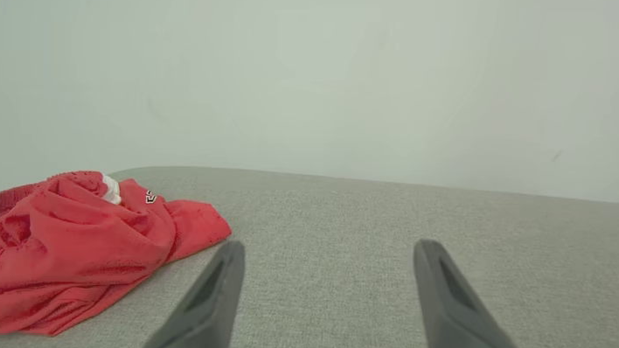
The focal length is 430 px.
[request] How far off is pixel column 157, row 135 from whoever took this picture? Measure in centimeters. Leave out the unit.
[reply] 66.8
[request] Distance of pixel column 92, row 34 from the lens? Measure in centimeters. Leave out the unit.
[reply] 63.4
[request] Say the depth of pixel column 307, row 83. Measure in centimeters. Leave out the unit.
[reply] 61.5
